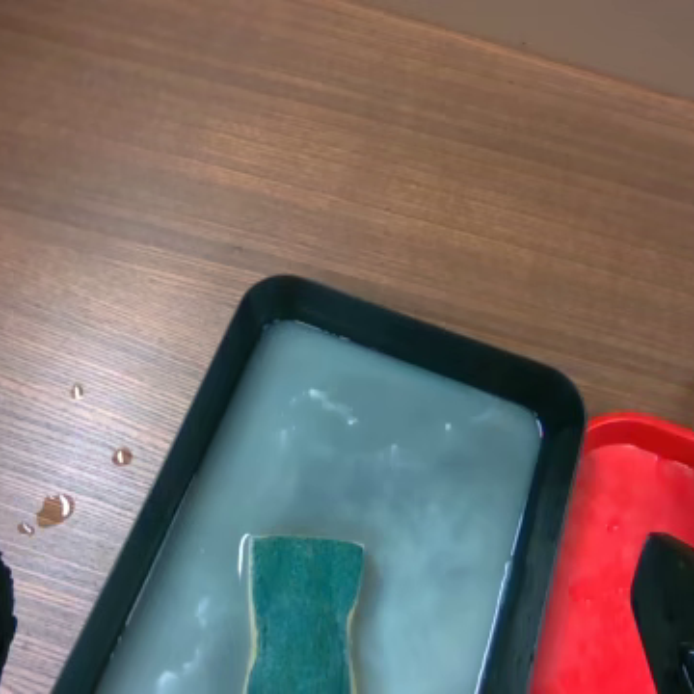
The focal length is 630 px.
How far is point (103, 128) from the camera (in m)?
0.432
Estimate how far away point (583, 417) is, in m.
0.313
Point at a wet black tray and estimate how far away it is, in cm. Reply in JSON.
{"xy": [529, 384], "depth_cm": 34.0}
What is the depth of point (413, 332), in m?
0.343
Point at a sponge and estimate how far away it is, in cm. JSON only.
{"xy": [307, 569], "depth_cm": 29.1}
